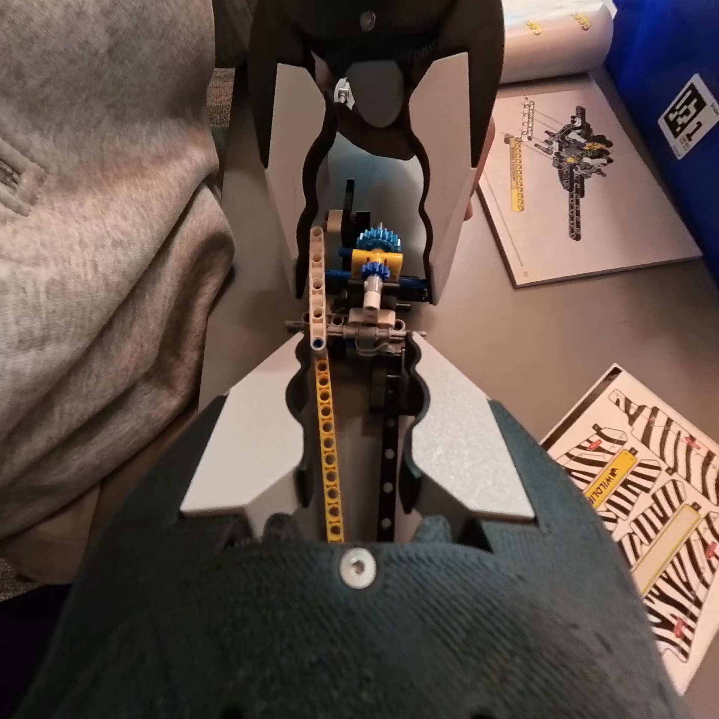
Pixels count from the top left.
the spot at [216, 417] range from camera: 8.4 centimetres
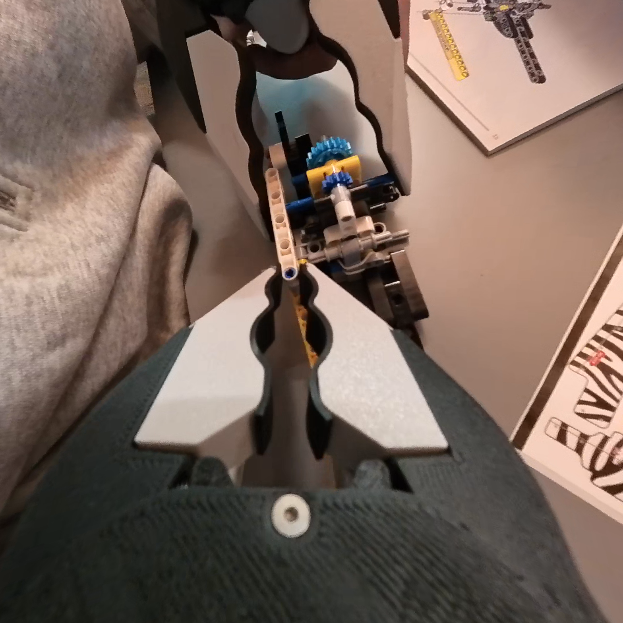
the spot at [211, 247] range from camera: 21.9 centimetres
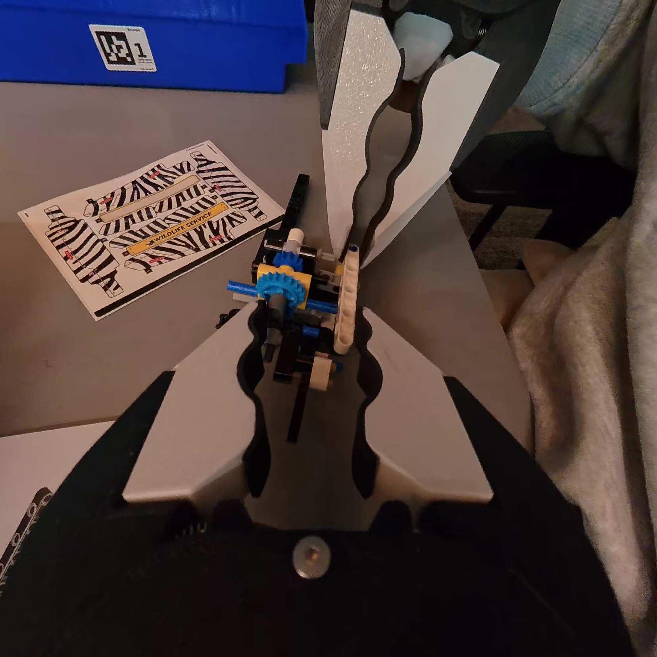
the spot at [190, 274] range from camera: 20.2 centimetres
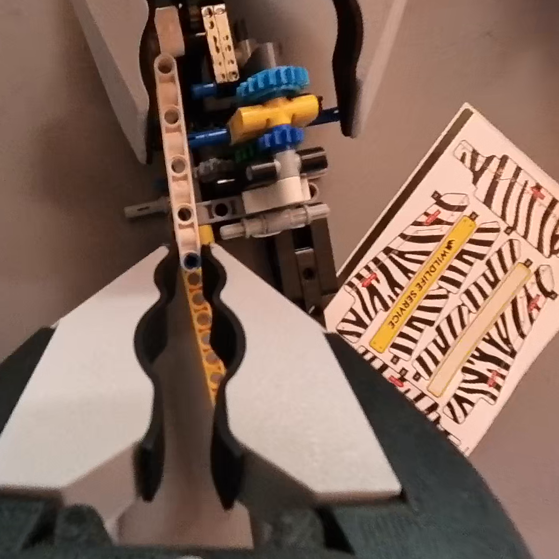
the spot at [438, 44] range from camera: 21.2 centimetres
